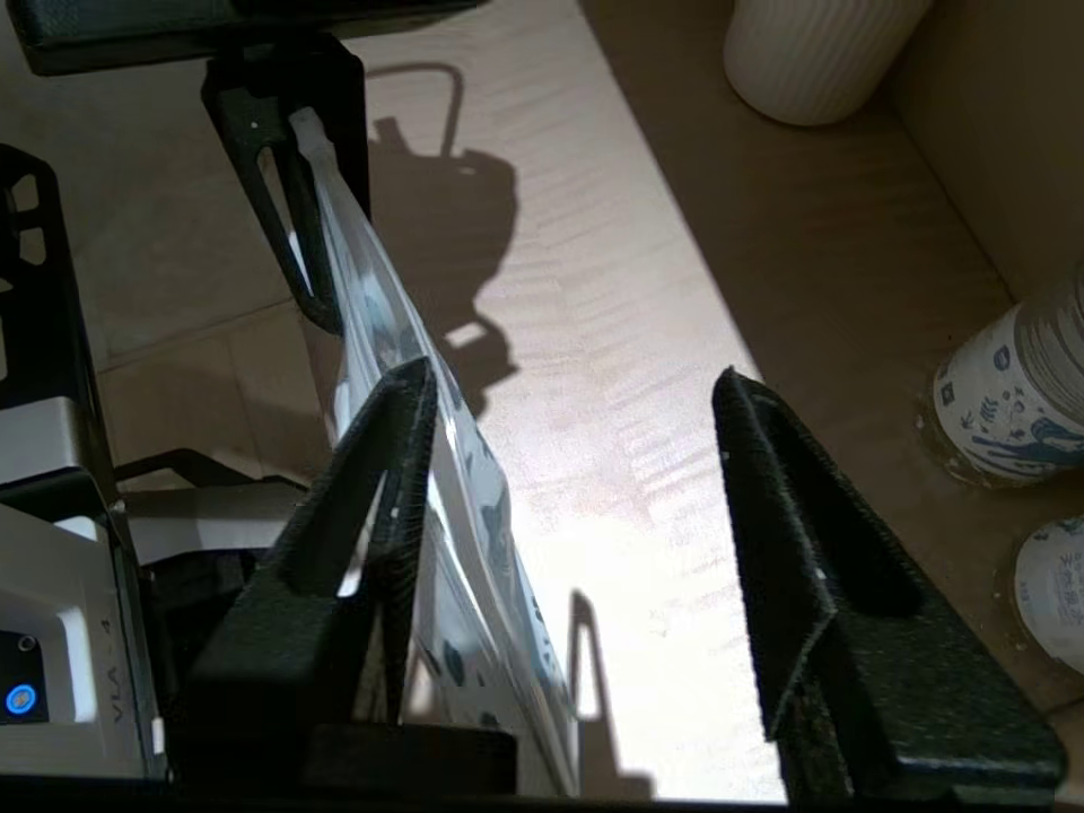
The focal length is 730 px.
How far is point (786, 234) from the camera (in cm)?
39.0
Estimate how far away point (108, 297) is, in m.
1.196
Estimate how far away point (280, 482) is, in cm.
86.0
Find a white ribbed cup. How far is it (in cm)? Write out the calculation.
Pixel: (818, 51)
Endpoints: (724, 63), (892, 63)
Size in pixels = 892 - 724 = 168 px
Real size ≈ 8.7 cm
Distance = focal length * real size / size in pixels = 730 * 8.7 / 168 = 37.8 cm
